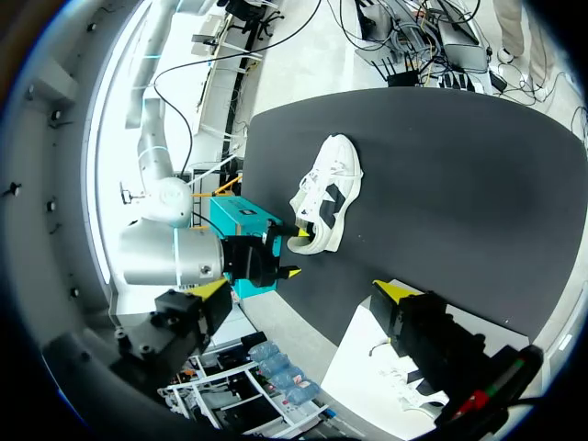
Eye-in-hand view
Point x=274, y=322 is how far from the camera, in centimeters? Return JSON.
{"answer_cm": 234.0}

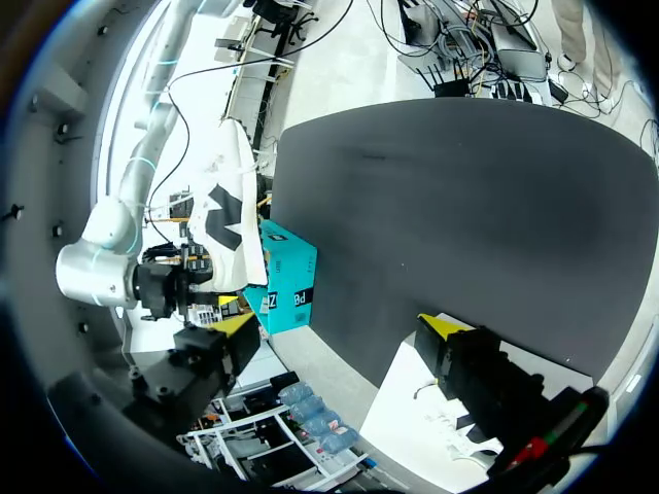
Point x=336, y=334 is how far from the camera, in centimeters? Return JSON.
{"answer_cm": 61.6}

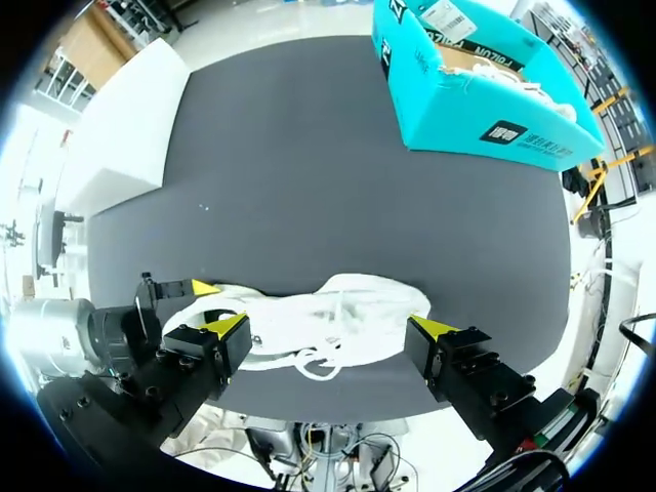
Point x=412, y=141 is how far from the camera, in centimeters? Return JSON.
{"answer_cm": 24.6}

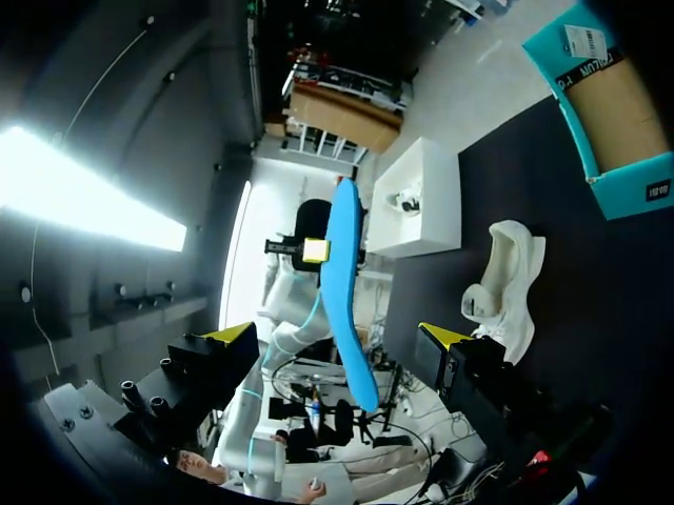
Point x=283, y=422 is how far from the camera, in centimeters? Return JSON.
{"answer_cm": 400.6}

